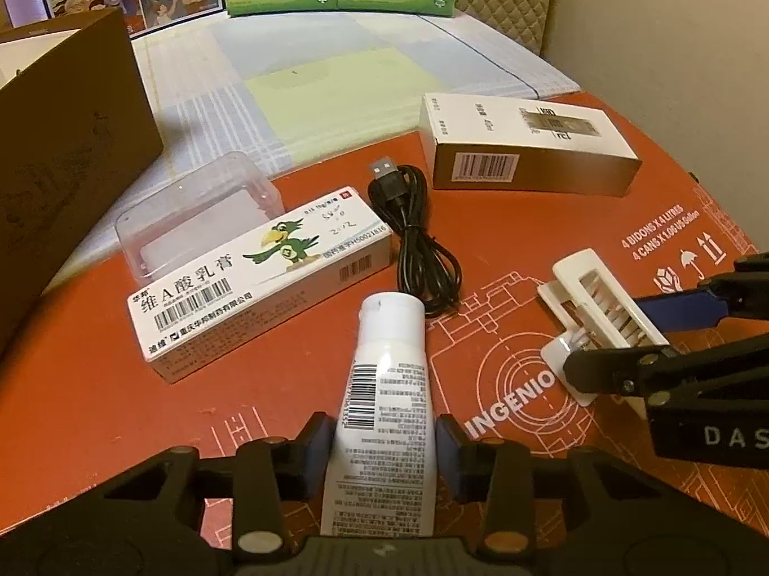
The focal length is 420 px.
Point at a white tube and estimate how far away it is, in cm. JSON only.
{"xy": [380, 474], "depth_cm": 13.4}
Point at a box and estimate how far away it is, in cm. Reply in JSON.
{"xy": [480, 142], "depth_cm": 21.7}
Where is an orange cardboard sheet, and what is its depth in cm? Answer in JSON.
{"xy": [73, 409], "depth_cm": 16.5}
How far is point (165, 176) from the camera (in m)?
0.242
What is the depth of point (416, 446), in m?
0.140
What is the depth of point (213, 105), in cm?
28.3
